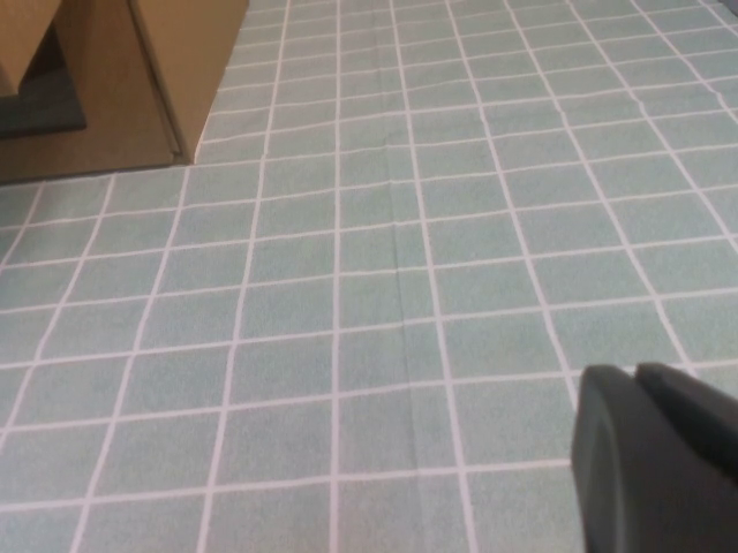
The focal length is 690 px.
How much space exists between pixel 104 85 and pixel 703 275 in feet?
1.087

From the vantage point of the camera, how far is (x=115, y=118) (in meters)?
0.417

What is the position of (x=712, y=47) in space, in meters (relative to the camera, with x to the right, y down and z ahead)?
(0.239, -0.161, 0.477)

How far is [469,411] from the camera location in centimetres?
27.2

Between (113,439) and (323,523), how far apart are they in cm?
9.8

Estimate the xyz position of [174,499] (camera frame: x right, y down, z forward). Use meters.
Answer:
(-0.068, 0.080, 0.259)

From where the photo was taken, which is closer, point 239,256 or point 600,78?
point 239,256

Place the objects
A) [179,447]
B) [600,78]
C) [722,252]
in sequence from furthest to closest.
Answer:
[600,78] > [722,252] > [179,447]

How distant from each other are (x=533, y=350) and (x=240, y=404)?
0.407 ft

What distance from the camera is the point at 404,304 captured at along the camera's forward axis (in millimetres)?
322

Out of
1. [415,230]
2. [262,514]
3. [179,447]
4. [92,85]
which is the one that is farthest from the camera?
[92,85]

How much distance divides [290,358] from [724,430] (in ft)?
0.744

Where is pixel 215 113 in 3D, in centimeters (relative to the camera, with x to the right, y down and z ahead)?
(-10.2, -12.1, 49.3)

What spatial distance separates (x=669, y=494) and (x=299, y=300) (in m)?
0.262

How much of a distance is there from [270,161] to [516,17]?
0.255 m

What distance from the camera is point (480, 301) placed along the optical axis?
0.318 m

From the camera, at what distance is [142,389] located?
302 millimetres

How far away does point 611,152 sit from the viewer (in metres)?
0.396

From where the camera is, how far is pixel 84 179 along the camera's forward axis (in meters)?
0.446

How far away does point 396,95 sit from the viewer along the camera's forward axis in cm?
48.2

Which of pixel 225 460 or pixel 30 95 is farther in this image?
pixel 30 95

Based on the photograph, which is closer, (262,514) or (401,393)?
(262,514)

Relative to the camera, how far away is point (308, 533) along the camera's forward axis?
242 mm
